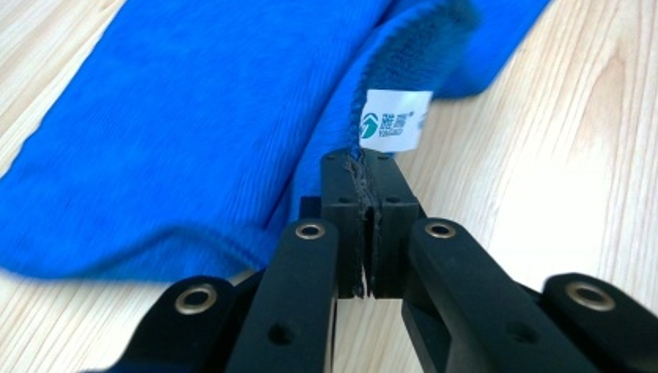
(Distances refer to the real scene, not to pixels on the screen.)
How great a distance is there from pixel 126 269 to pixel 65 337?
0.128 ft

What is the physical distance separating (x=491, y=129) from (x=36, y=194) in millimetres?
221

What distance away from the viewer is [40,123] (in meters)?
0.194

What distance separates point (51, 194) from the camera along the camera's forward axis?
0.557 ft

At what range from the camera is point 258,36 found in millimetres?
190

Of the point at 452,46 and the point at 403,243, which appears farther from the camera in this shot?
the point at 452,46

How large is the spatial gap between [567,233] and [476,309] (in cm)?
9.9

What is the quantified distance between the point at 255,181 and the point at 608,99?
157 mm

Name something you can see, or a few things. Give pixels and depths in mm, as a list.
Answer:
- smooth white printed label [395,118]: 129 mm
- blue cloth [192,117]: 176 mm

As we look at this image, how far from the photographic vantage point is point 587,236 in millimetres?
126

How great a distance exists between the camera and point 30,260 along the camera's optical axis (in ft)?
0.509

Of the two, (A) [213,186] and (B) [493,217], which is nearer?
(B) [493,217]

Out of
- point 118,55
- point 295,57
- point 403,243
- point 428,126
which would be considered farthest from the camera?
point 118,55

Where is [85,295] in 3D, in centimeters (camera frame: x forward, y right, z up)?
(14.8, -10.6, -4.8)

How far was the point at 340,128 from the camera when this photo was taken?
124 millimetres

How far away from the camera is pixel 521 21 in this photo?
0.553 feet

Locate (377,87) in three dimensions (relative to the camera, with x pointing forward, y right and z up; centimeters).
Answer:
(12.4, 1.7, 3.6)

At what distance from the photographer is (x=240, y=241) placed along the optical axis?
129mm
